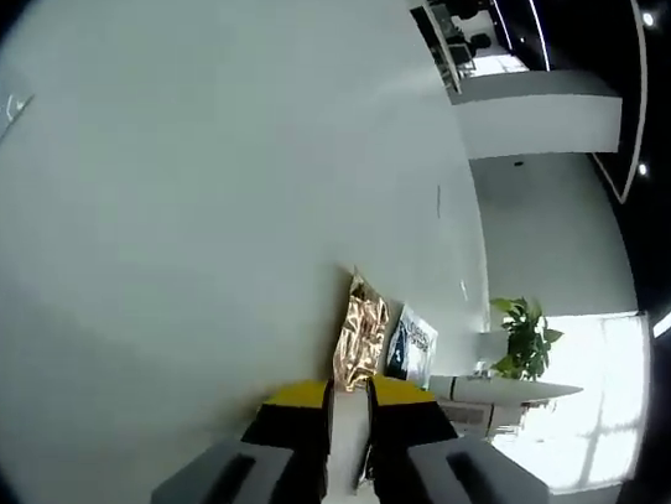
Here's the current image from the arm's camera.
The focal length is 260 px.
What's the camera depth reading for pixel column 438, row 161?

37cm

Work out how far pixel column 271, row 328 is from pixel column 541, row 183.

350cm

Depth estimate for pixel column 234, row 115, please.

9cm

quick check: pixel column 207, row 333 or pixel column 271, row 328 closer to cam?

pixel column 207, row 333

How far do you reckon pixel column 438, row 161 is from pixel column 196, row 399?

41cm

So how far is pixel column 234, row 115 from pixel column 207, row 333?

8cm

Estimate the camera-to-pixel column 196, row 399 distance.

7cm

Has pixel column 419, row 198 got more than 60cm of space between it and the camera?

no

